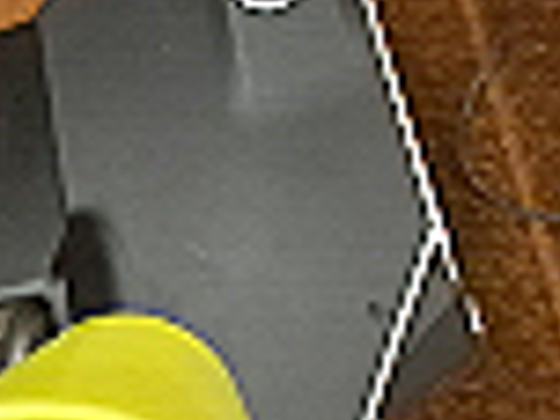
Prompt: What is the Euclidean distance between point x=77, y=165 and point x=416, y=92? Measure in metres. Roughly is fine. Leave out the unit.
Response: 0.39

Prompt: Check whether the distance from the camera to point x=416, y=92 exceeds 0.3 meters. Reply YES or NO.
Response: YES.

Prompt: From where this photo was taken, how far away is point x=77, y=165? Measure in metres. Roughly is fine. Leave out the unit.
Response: 0.45

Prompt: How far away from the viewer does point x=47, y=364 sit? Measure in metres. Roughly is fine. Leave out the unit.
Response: 0.13

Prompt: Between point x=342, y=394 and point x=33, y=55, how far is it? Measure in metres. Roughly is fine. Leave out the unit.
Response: 0.36

